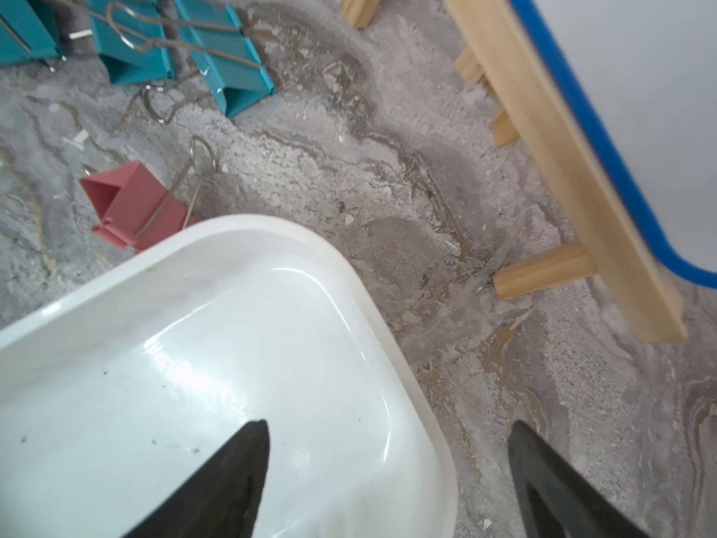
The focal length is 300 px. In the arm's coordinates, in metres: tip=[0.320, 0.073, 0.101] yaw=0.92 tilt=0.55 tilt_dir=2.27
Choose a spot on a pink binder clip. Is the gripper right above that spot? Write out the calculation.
Pink binder clip: at (141, 215)
Going straight down, the gripper lands at: (370, 363)
Offset right in the image: about -0.106 m
Offset up in the image: about 0.073 m
Image right, in the arm's axes = (cos(yaw), sin(yaw)) = (cos(0.92), sin(0.92)) = (0.606, 0.796)
Image up, in the arm's axes = (-sin(yaw), cos(yaw)) = (-0.796, 0.606)
Move = offset right * image right + offset up * image up = -0.106 * (0.606, 0.796) + 0.073 * (-0.796, 0.606) = (-0.122, -0.040) m
New position = tip + move = (0.320, 0.073) + (-0.122, -0.040) = (0.198, 0.033) m
Distance to move = sqrt((-0.122)^2 + (-0.040)^2) = 0.128 m
Lined up (within 0.02 m)? 0.128 >= 0.02, so no
